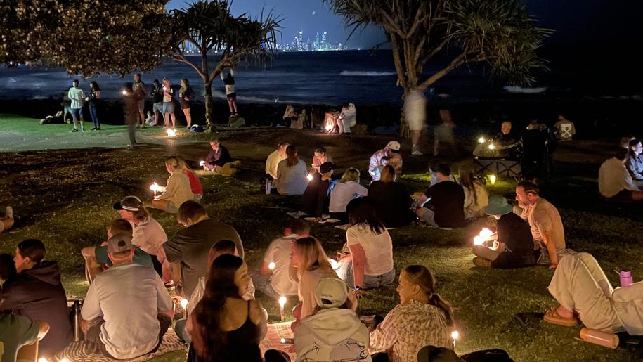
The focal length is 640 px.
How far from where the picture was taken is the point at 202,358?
171 inches

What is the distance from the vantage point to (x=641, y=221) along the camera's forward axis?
36.7 ft

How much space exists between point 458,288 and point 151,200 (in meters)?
7.24

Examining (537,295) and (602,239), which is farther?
(602,239)

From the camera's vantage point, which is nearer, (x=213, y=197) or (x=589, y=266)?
(x=589, y=266)

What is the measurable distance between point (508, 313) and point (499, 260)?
1.45m

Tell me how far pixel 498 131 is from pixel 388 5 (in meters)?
9.97

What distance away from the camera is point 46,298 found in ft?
18.2

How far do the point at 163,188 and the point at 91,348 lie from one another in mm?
6466

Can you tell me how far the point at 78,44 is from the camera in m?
13.3

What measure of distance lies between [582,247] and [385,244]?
12.7 ft

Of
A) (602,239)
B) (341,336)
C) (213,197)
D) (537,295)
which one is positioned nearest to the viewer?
(341,336)

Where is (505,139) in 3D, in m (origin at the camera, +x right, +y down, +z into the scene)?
(4.37, -0.98, 15.14)

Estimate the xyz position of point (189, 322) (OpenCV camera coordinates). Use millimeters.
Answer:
(-1008, 1077, 4823)

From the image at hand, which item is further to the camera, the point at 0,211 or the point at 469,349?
the point at 0,211

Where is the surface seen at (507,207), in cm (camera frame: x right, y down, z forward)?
(264, 37, 904)

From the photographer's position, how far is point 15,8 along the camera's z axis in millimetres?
12015

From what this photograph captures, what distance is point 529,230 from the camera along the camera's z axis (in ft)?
27.1

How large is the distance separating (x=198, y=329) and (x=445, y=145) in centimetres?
1691

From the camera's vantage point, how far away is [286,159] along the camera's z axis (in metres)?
13.0

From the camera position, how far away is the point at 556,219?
8045mm

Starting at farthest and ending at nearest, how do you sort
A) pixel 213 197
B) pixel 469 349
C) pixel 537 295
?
pixel 213 197 > pixel 537 295 > pixel 469 349

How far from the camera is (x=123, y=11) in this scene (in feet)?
46.2
